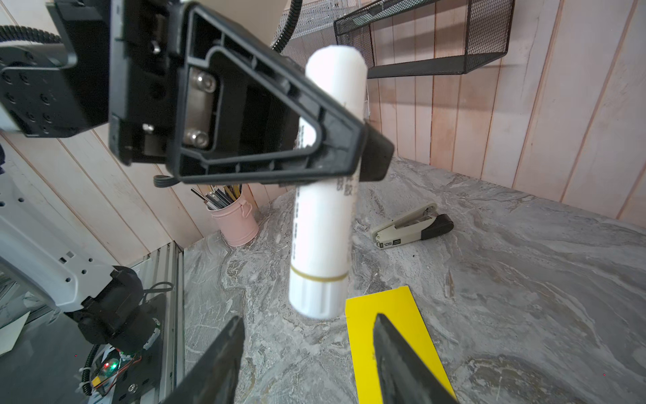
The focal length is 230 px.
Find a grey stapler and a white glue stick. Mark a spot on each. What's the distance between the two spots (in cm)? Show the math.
Grey stapler: at (420, 223), depth: about 43.8 cm
White glue stick: at (337, 70), depth: about 7.3 cm
Gap in the image plane: about 22.8 cm
Depth gap = 43.8 - 7.3 = 36.5 cm
Distance = sqrt(gap in the image plane^2 + depth gap^2) = sqrt(22.8^2 + 36.5^2) = 43.0 cm
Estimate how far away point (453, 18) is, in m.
0.47
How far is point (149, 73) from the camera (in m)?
0.09
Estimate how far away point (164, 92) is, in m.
0.09
